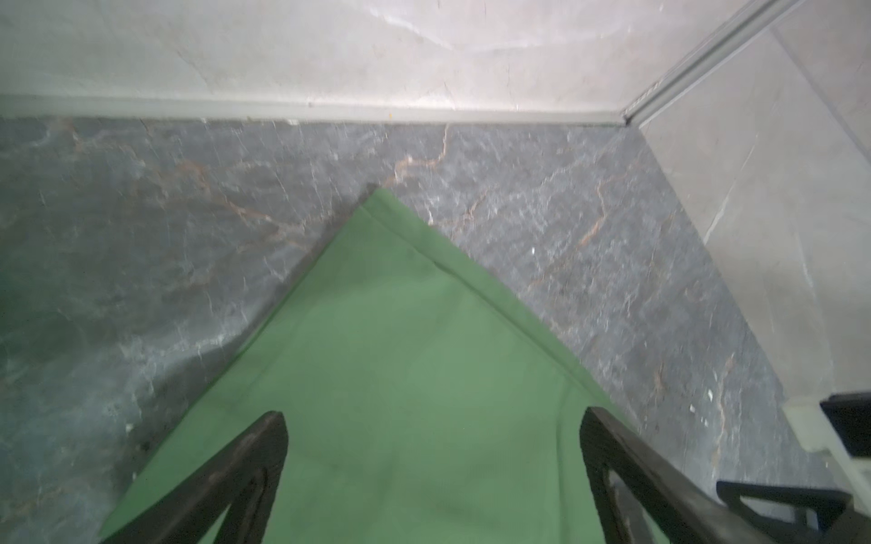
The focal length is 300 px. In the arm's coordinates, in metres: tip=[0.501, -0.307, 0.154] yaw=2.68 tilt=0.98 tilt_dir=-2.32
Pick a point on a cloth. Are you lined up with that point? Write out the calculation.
Cloth: pixel (428, 390)
Spot straight below the gripper: (357, 425)
Error right in the picture ~ 0.051 m
Error up in the picture ~ 0.022 m
Picture right, in the arm's axes = (cos(yaw), sin(yaw)) = (cos(2.68), sin(2.68)) = (-0.895, 0.445)
Picture up, in the arm's axes = (-sin(yaw), cos(yaw)) = (-0.445, -0.895)
Move = error right * picture right + error up * picture up = 0.051 * (-0.895, 0.445) + 0.022 * (-0.445, -0.895) = (-0.055, 0.003) m
New position = tip + move = (0.501, -0.307) + (-0.055, 0.003) = (0.446, -0.304) m
Length of the move = sqrt((-0.055)**2 + 0.003**2) = 0.055 m
Lined up (within 0.02 m)? 0.055 >= 0.02, so no
